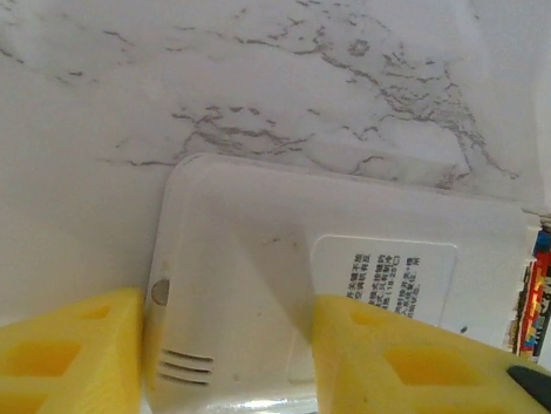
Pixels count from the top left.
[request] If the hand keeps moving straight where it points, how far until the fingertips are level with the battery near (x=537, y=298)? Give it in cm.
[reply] 2.8
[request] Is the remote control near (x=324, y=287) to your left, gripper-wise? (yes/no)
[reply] No.
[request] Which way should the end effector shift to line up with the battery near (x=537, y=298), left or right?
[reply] right
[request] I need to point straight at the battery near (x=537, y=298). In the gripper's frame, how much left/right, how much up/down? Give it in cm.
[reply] 8.6 to the right, then 2.2 down
